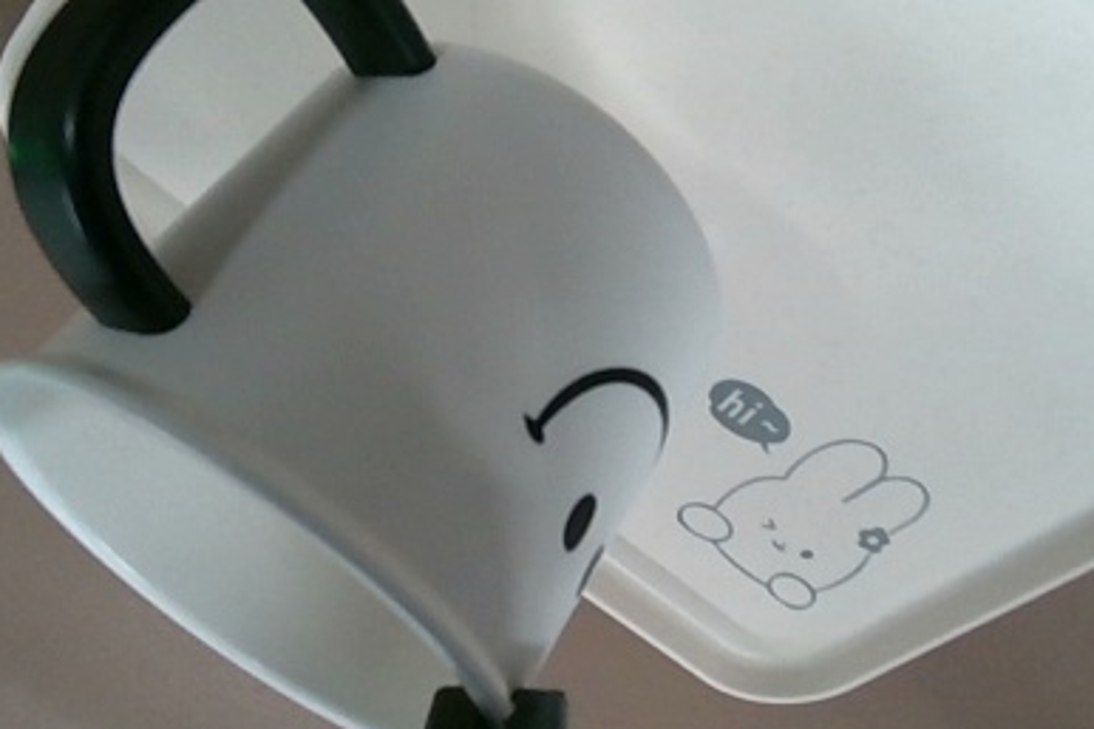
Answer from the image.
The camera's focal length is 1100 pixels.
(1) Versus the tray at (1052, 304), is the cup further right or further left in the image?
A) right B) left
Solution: B)
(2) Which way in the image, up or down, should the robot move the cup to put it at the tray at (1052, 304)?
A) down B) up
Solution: B)
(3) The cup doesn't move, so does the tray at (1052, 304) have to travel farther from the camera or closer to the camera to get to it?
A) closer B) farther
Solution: A)
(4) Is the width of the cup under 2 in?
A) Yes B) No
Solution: B)
